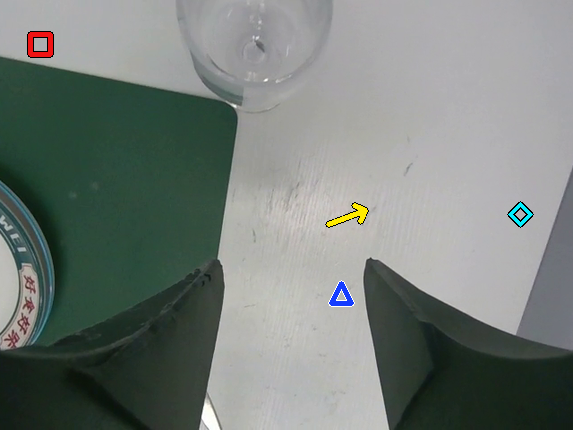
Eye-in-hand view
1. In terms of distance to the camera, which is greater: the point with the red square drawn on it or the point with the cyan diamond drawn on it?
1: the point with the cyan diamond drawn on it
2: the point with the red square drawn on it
1
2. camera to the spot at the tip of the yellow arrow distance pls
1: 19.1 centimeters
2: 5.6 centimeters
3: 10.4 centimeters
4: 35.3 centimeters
4
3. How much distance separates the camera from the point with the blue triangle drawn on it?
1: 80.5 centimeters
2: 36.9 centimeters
2
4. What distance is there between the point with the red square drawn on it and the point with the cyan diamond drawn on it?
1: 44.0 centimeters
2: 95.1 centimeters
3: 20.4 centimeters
1
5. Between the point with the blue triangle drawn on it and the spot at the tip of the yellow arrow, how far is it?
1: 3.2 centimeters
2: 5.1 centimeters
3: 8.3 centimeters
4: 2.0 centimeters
3
